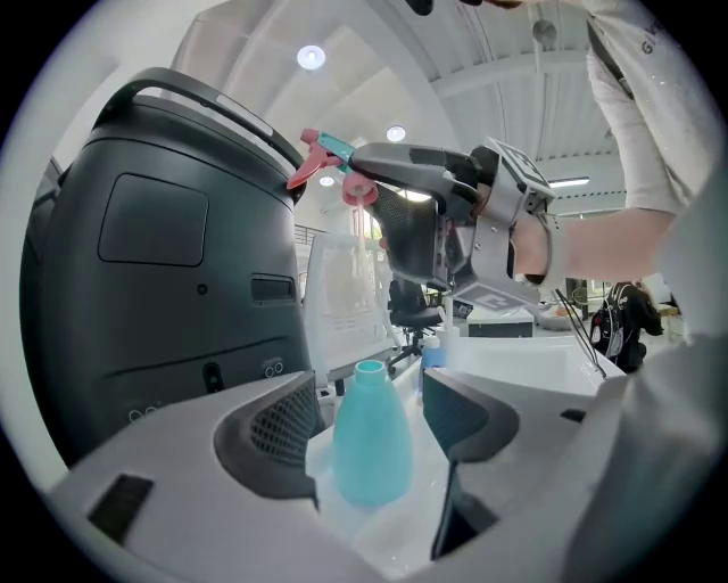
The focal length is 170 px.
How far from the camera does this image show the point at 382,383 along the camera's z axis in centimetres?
12.2

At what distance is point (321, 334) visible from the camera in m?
0.591

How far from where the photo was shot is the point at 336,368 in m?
0.566

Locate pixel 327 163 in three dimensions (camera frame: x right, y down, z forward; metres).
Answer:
(-0.036, -0.115, 0.134)

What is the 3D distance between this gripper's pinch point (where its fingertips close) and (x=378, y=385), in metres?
0.021

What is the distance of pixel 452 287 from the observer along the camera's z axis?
147mm

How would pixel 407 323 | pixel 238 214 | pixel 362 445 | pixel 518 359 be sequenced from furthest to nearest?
pixel 407 323 → pixel 518 359 → pixel 238 214 → pixel 362 445

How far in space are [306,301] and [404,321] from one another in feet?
3.569

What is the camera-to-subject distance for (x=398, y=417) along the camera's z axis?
116 mm

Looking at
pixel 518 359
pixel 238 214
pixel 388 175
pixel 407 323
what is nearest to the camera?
pixel 388 175

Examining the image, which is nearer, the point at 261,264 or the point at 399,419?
the point at 399,419

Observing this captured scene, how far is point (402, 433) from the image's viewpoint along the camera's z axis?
11.2 centimetres

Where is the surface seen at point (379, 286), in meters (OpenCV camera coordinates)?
(0.060, -0.016, 0.785)

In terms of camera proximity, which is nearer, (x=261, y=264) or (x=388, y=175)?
(x=388, y=175)

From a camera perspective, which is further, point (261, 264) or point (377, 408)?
point (261, 264)

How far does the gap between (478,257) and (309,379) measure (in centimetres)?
13.5

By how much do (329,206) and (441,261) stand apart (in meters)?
6.523

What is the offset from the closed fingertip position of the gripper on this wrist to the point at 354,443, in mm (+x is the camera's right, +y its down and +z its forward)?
(-17, 63, -6)

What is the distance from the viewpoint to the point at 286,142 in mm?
274

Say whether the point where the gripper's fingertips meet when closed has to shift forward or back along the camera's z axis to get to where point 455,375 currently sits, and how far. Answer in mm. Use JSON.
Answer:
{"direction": "back", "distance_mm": 49}

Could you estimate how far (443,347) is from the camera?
307 millimetres

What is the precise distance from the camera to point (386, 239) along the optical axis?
0.540ft

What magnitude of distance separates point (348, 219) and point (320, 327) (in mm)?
6142

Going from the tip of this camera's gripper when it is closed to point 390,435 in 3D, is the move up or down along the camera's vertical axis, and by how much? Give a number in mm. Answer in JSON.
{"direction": "down", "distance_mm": 57}

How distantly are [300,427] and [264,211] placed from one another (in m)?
0.385

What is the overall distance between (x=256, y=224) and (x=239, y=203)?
2.07 inches

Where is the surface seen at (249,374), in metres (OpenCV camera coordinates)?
(-0.203, 0.147, 0.248)
